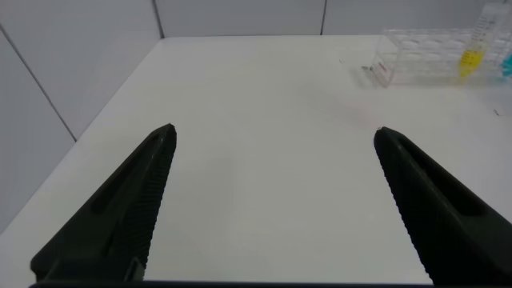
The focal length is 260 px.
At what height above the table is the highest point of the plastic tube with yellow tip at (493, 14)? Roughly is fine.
About 4 inches

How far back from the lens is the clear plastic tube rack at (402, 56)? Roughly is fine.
About 17 inches

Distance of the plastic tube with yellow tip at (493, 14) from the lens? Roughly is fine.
About 15 inches

